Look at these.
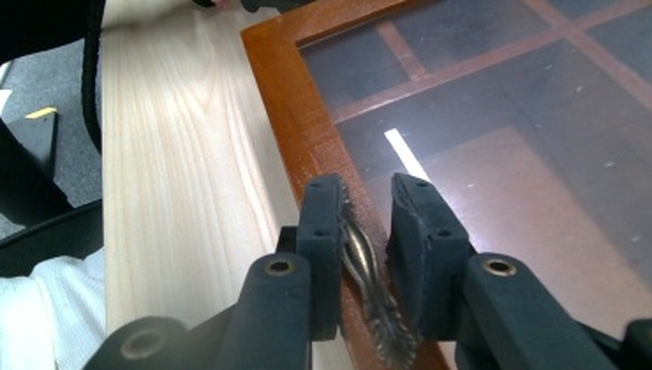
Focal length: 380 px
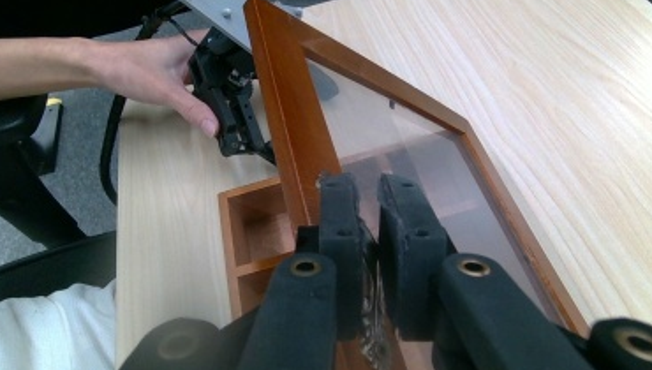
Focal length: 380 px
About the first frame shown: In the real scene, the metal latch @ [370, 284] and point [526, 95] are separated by 14.5 centimetres, point to point.
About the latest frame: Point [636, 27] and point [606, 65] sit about 7.4 centimetres from each other.
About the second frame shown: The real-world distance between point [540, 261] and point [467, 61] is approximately 23.8 centimetres.
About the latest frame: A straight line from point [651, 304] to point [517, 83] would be 22.3 centimetres long.
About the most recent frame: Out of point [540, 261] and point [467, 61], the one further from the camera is point [467, 61].
